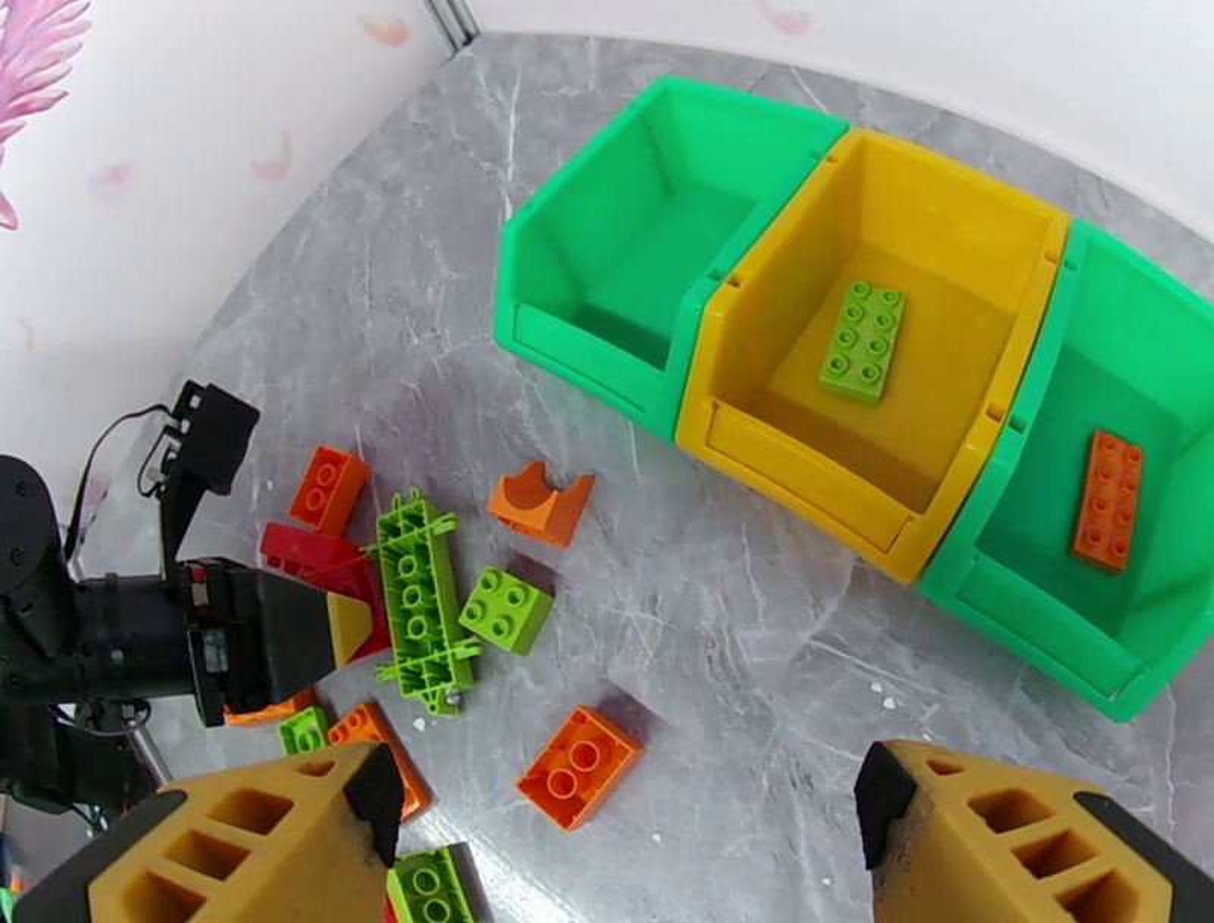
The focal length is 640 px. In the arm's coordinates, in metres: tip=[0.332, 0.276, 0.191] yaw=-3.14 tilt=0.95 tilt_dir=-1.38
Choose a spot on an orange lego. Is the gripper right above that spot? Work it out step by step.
Orange lego: at (588, 758)
Going straight down, the gripper lands at: (735, 759)
Error right in the image ≈ -0.061 m
Error up in the image ≈ 0.002 m
Image right, in the arm's axes = (cos(yaw), sin(yaw)) = (cos(-3.14), sin(-3.14)) = (-1.000, -0.002)
Image up, in the arm's axes = (-sin(yaw), cos(yaw)) = (0.002, -1.000)
Move = error right × image right + error up × image up = -0.061 × (-1.000, -0.002) + 0.002 × (0.002, -1.000) = (0.061, -0.002) m
Target = tip + move = (0.332, 0.276) + (0.061, -0.002) = (0.393, 0.274) m
Distance to move = √(0.061² + (-0.002)²) = 0.061 m
Lined up (within 0.02 m)? 0.061 ≥ 0.02, so no
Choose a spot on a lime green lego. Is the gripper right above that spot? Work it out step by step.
Lime green lego: at (858, 360)
Going straight down, the gripper lands at: (735, 759)
Error right in the image ≈ 0.073 m
Error up in the image ≈ 0.175 m
Image right, in the arm's axes = (cos(yaw), sin(yaw)) = (cos(-3.14), sin(-3.14)) = (-1.000, -0.002)
Image up, in the arm's axes = (-sin(yaw), cos(yaw)) = (0.002, -1.000)
Move = error right × image right + error up × image up = 0.073 × (-1.000, -0.002) + 0.175 × (0.002, -1.000) = (-0.073, -0.175) m
Target = tip + move = (0.332, 0.276) + (-0.073, -0.175) = (0.259, 0.101) m
Distance to move = √((-0.073)² + (-0.175)²) = 0.190 m
Lined up (within 0.02 m)? 0.190 ≥ 0.02, so no
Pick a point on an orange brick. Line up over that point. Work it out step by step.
Orange brick: at (364, 723)
Going straight down, the gripper lands at: (735, 759)
Error right in the image ≈ -0.185 m
Error up in the image ≈ 0.011 m
Image right, in the arm's axes = (cos(yaw), sin(yaw)) = (cos(-3.14), sin(-3.14)) = (-1.000, -0.002)
Image up, in the arm's axes = (-sin(yaw), cos(yaw)) = (0.002, -1.000)
Move = error right × image right + error up × image up = -0.185 × (-1.000, -0.002) + 0.011 × (0.002, -1.000) = (0.185, -0.011) m
Target = tip + move = (0.332, 0.276) + (0.185, -0.011) = (0.517, 0.265) m
Distance to move = √(0.185² + (-0.011)²) = 0.185 m
Lined up to begin with (within 0.02 m)? 0.185 ≥ 0.02, so no
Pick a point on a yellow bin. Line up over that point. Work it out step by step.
Yellow bin: at (886, 213)
Going straight down, the gripper lands at: (735, 759)
Error right in the image ≈ 0.107 m
Error up in the image ≈ 0.253 m
Image right, in the arm's axes = (cos(yaw), sin(yaw)) = (cos(-3.14), sin(-3.14)) = (-1.000, -0.002)
Image up, in the arm's axes = (-sin(yaw), cos(yaw)) = (0.002, -1.000)
Move = error right × image right + error up × image up = 0.107 × (-1.000, -0.002) + 0.253 × (0.002, -1.000) = (-0.106, -0.253) m
Target = tip + move = (0.332, 0.276) + (-0.106, -0.253) = (0.226, 0.023) m
Distance to move = √((-0.106)² + (-0.253)²) = 0.274 m
Lined up to begin with (within 0.02 m)? 0.274 ≥ 0.02, so no
